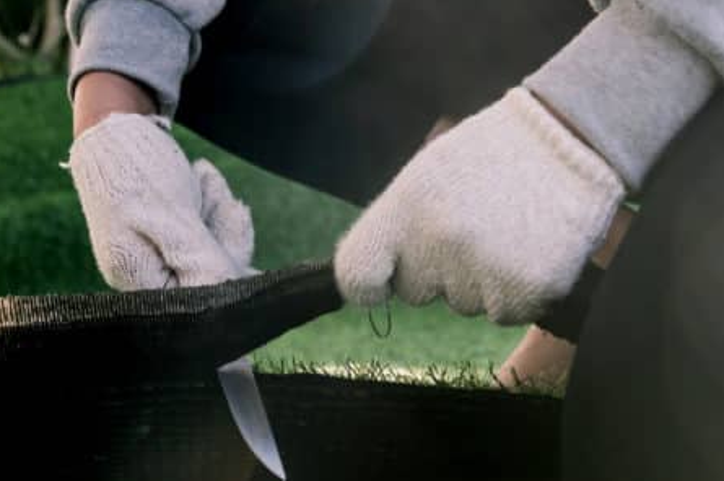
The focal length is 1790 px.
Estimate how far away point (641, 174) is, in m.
0.846
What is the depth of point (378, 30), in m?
1.147
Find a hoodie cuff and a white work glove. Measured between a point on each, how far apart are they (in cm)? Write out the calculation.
Hoodie cuff: pixel (627, 86), depth ≈ 83.7 cm
White work glove: pixel (485, 218), depth ≈ 83.4 cm
Difference in the image plane ≈ 9.1 cm
Depth difference = 83.7 - 83.4 = 0.3 cm
Straight-line distance = sqrt(difference in the image plane^2 + depth difference^2) = sqrt(9.1^2 + 0.3^2) = 9.1 cm
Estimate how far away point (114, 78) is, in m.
1.069
